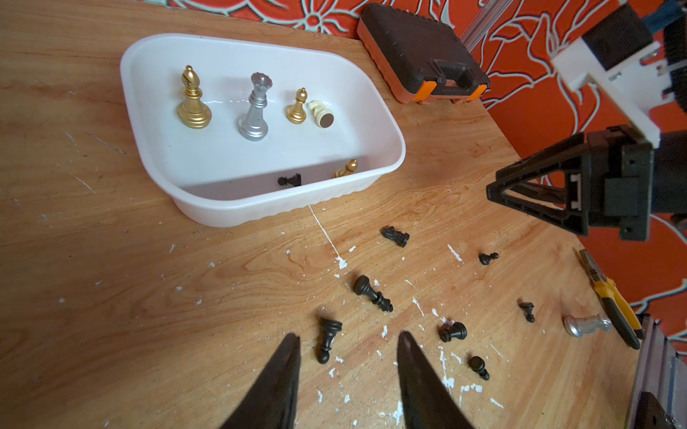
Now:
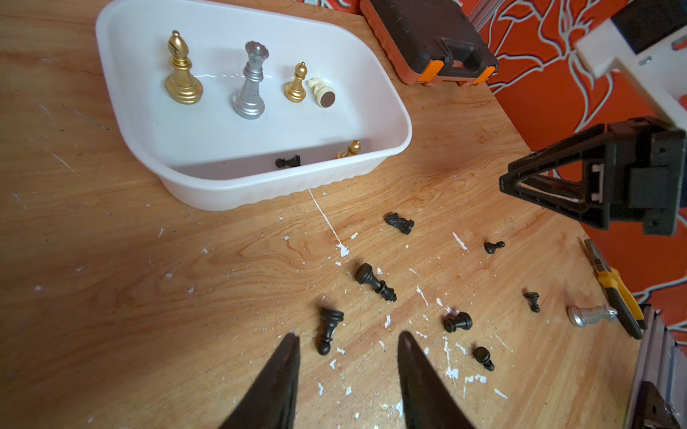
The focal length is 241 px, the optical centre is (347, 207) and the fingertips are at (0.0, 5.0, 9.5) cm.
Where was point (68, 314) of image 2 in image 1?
[88, 325]
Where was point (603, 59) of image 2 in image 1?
[576, 75]
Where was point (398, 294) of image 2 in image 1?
[394, 305]
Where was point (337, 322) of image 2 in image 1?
[336, 332]
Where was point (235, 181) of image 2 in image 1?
[241, 201]
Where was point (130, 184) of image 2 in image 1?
[145, 203]
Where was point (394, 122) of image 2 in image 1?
[389, 141]
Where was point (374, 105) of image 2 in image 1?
[370, 125]
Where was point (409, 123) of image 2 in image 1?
[403, 142]
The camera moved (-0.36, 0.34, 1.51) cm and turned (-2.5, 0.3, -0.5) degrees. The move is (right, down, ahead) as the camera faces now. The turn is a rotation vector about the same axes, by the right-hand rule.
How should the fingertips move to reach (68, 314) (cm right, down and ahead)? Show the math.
In image 1: (88, 325)
Lens distortion: small
Without the rotation = (88, 325) rotated by (2.5, -0.3, 0.5) degrees = (90, 311)
Shift in x = 90 − 68 = 22 px
Pixels from centre = 90 − 347 = -257 px
Depth = (focal length × move right − pixels from centre × move ahead) ÷ shift = (241 × (-0.36) − (-257) × 1.51) ÷ 22 = (-86.76 − (-388.07)) ÷ 22 = 301.31 ÷ 22 = 13.7 cm
Right of the camera ≈ -15.9 cm
Down from the camera ≈ 5.7 cm
Offset = (right, down, depth) − fingertips = (-15.9, 5.7, 13.7) − (0.0, 5.0, 9.5) = (-15.9, 0.7, 4.2) cm
Is that point where the fingertips would close? no
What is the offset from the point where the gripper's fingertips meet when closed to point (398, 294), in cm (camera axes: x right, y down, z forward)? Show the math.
In image 1: (394, 305)
Lens distortion: small
Without the rotation = (394, 305) rotated by (2.5, -0.3, 0.5) degrees = (391, 293)
Shift in x = 391 − 398 = -7 px, too small to triangulate
Estimated depth ≈ 24.7 cm
Right of the camera ≈ 5.2 cm
Down from the camera ≈ 8.4 cm
Offset = (right, down, depth) − fingertips = (5.2, 8.4, 24.7) − (0.0, 5.0, 9.5) = (5.2, 3.4, 15.2) cm
Is that point where the fingertips would close? no
